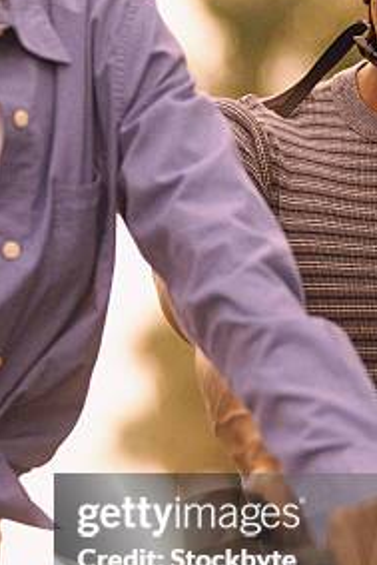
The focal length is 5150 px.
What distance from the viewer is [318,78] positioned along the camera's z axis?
21.4ft

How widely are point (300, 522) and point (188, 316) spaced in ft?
1.10

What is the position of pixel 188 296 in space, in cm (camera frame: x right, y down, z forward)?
(0, 1, 488)

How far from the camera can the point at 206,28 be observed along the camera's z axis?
18745 mm

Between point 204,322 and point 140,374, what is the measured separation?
52.8ft

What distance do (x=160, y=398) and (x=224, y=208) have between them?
15.4 metres

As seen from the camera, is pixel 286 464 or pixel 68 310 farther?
pixel 68 310

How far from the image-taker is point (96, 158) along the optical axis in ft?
17.5

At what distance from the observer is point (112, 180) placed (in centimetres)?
529

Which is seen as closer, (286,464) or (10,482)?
(286,464)

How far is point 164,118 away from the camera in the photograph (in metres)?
5.14

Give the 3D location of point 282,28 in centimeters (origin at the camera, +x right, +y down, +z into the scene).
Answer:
(32, -87, 1773)

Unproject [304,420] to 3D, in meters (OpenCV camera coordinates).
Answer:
(0.10, 0.12, 4.50)

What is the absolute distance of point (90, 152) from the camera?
531 cm

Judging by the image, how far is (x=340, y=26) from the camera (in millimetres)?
16450

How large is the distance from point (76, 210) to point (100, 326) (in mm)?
183

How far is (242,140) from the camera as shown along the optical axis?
6.22 metres

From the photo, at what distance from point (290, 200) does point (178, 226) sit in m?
1.30

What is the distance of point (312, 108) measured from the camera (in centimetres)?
652

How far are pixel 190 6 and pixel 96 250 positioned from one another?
536 inches
